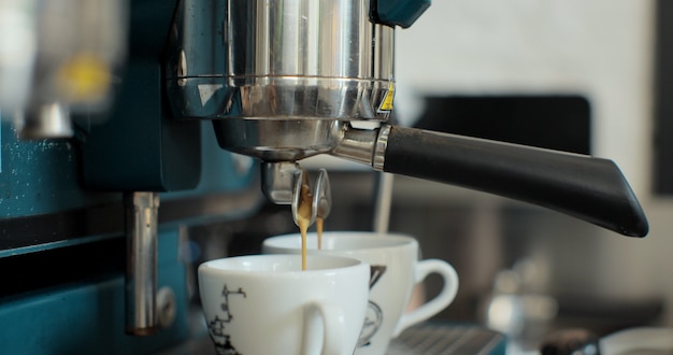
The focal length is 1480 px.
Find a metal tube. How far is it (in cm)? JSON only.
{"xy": [141, 263], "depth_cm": 73.2}
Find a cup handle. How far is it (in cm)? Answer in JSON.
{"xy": [434, 301], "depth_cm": 80.2}
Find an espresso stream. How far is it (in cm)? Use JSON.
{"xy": [306, 219], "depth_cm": 70.2}
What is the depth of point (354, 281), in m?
0.67
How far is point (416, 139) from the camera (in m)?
0.68
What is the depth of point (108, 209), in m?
0.74
